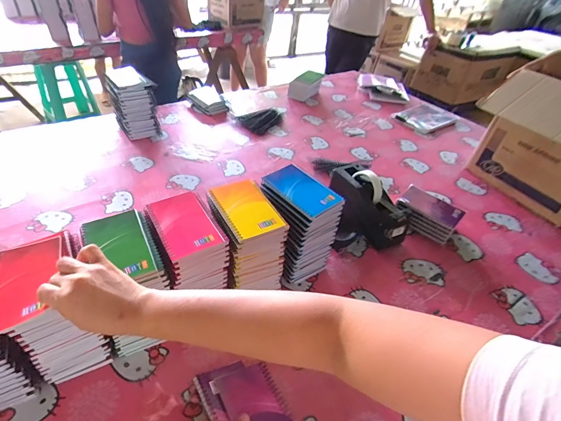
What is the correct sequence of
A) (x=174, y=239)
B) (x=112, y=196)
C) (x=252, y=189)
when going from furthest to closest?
(x=112, y=196) > (x=252, y=189) > (x=174, y=239)

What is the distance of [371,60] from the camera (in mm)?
2421

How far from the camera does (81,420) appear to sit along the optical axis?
1.358 ft

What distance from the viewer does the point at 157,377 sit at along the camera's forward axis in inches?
18.60

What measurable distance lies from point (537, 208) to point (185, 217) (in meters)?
0.90

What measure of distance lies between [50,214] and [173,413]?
527 millimetres

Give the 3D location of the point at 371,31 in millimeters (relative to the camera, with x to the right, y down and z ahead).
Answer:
(584, -1166, 2159)

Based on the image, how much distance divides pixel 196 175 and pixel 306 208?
0.43 meters

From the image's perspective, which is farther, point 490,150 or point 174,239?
point 490,150

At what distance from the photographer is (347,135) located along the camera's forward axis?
3.658 ft

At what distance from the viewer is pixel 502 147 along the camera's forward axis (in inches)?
36.83

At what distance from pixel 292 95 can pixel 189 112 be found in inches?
17.70

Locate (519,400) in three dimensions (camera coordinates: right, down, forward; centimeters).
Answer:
(13.5, 10.8, 19.8)

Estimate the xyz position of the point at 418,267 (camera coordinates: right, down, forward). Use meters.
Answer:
(0.286, 0.121, 0.710)

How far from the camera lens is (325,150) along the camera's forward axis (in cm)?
104.1

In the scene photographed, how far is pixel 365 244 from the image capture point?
73.3 centimetres

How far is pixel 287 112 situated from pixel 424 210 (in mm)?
648

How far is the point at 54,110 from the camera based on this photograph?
227.2cm

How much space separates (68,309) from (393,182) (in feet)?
2.79

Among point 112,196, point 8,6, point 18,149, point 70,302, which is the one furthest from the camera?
point 8,6

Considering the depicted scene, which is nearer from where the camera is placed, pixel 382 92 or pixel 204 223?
pixel 204 223

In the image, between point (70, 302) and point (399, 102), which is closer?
point (70, 302)

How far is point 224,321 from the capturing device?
323 millimetres
